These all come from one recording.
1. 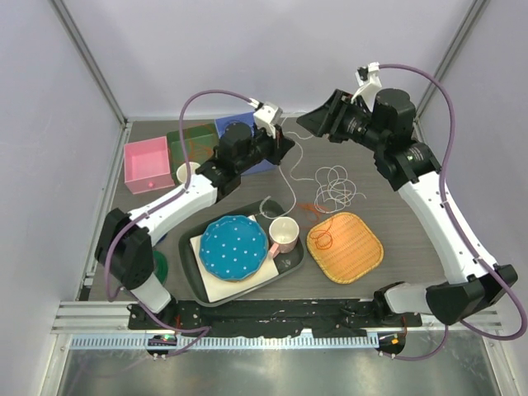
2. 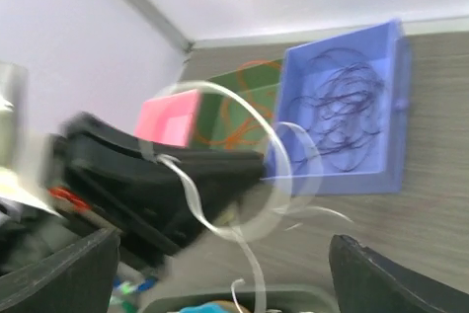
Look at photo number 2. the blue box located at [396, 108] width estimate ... 18.1 cm
